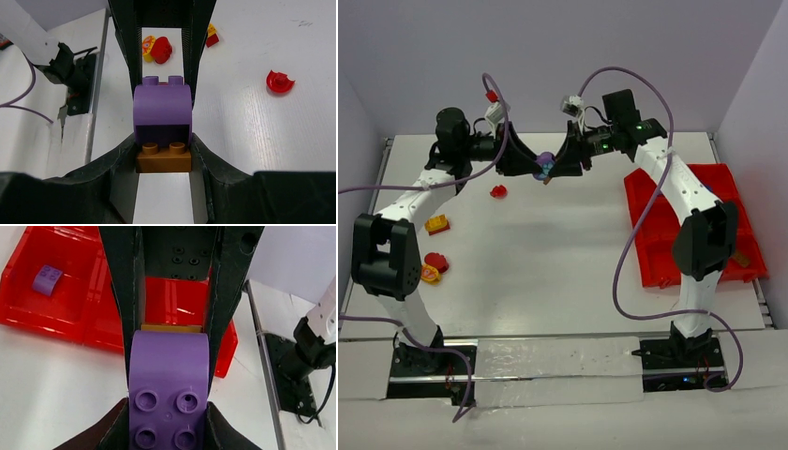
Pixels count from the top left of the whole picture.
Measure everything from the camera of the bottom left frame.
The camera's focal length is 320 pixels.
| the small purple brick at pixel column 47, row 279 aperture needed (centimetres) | 3.3 |
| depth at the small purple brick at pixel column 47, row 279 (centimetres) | 52.6 |
